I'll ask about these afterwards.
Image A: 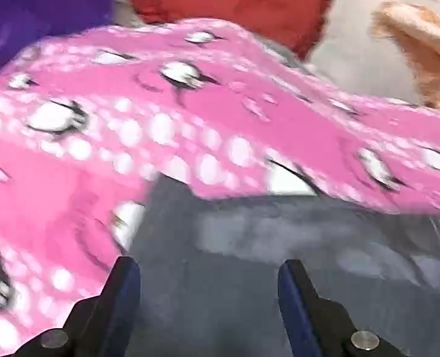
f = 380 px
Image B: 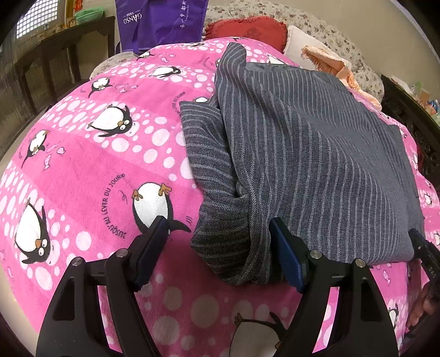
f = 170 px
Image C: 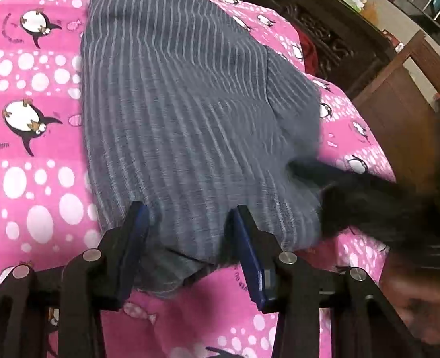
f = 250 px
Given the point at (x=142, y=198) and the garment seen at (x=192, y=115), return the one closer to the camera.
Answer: the point at (x=142, y=198)
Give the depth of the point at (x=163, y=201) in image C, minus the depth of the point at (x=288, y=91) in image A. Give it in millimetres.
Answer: -201 millimeters
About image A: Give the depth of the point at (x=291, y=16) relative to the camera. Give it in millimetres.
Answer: 678 millimeters
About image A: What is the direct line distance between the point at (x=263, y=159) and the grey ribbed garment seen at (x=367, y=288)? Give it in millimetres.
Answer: 116 millimeters
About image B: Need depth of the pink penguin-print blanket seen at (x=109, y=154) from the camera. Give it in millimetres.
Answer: 129 millimeters
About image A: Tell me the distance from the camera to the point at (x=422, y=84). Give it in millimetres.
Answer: 638 millimeters
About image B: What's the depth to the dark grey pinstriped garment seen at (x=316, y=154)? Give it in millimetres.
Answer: 118 millimeters
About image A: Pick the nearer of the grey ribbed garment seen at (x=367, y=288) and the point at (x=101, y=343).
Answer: the point at (x=101, y=343)
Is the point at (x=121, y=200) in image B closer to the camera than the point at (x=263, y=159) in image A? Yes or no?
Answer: yes
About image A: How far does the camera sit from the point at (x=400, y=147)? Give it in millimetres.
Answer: 377 millimeters
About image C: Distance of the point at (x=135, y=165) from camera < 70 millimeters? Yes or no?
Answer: no
